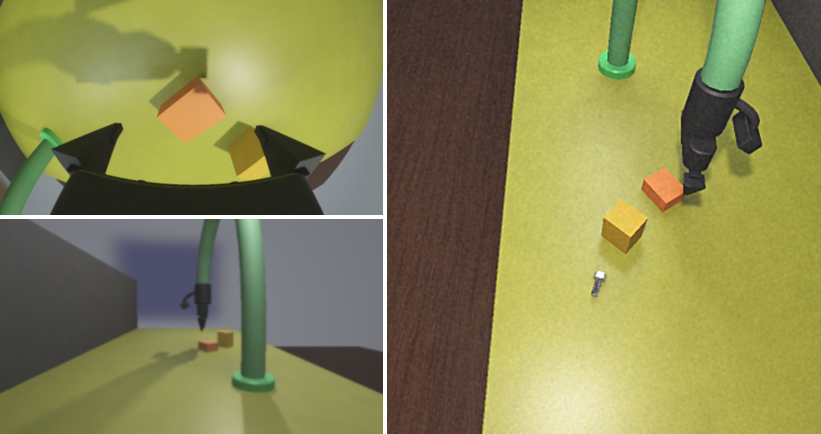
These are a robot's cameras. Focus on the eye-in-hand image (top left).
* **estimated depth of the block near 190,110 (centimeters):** 15
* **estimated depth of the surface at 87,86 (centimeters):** 16
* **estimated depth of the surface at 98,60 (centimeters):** 14
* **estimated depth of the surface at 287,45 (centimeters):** 14
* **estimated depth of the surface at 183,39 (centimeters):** 14
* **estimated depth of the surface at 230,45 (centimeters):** 14
